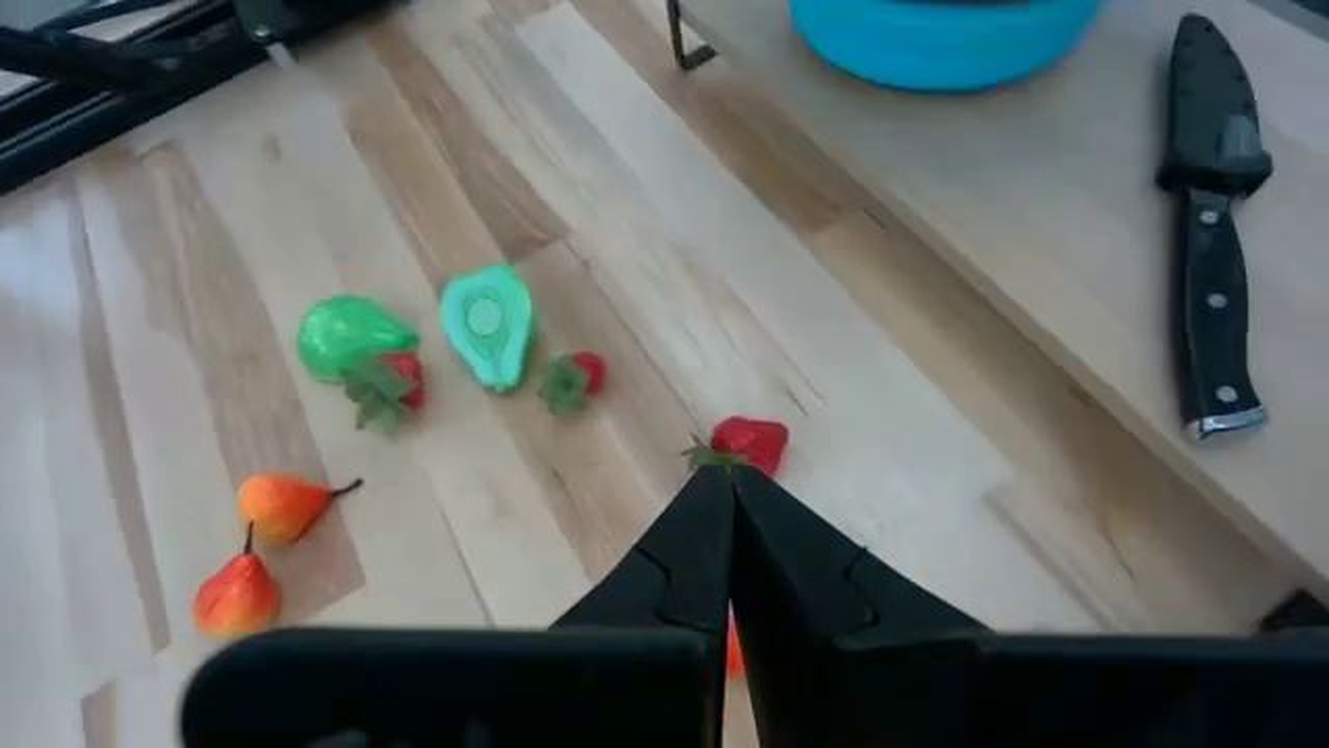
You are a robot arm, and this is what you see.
Q: What's the depth to the black knife? Tell me briefly.
A: The camera is separated from the black knife by 26 centimetres.
Q: What's the depth to the strawberry at <574, 375>? Tell me briefly.
A: The camera is separated from the strawberry at <574, 375> by 32 centimetres.
Q: What's the depth to the blue bowl? Tell me briefly.
A: The camera is separated from the blue bowl by 28 centimetres.
